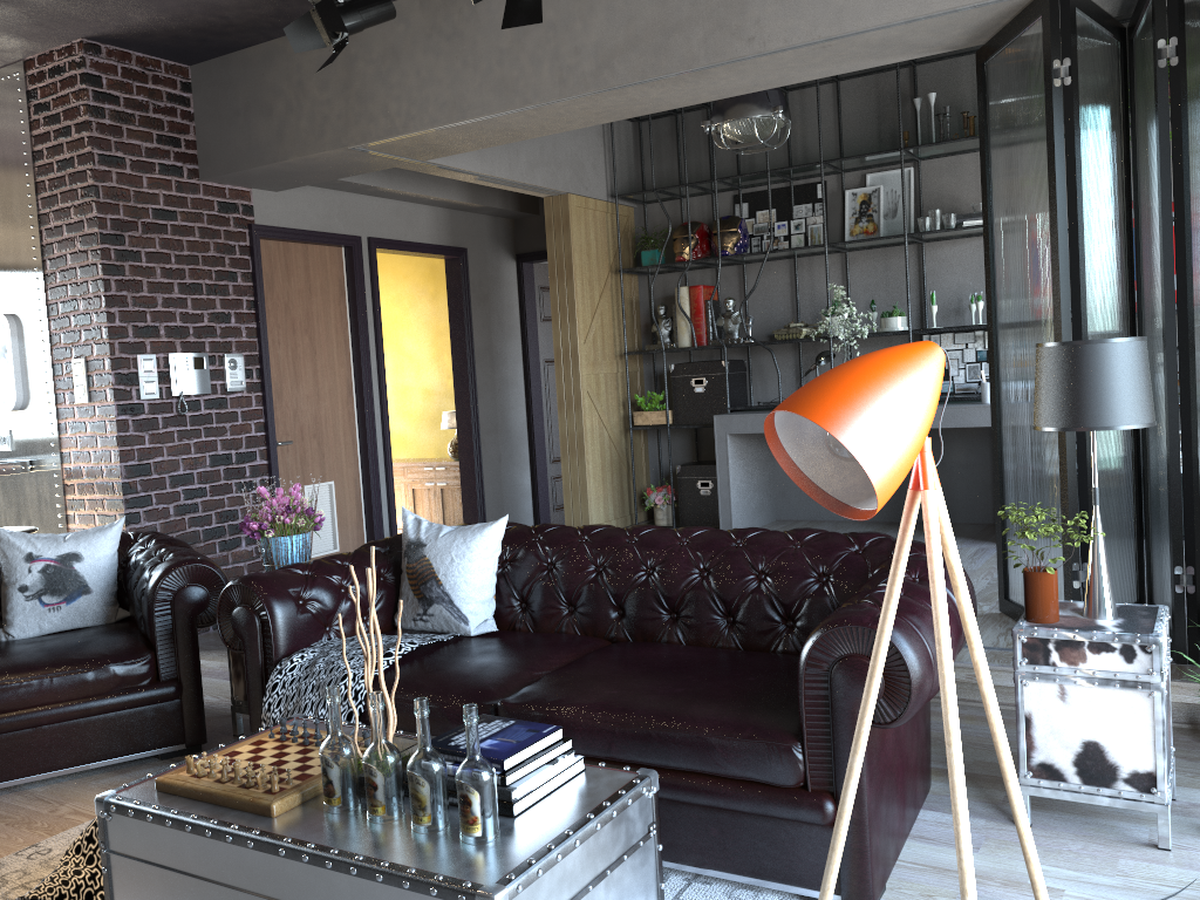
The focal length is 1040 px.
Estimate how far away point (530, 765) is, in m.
2.49
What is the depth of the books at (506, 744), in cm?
249.8
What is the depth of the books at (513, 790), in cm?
249.1
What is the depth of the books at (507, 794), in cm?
250.2
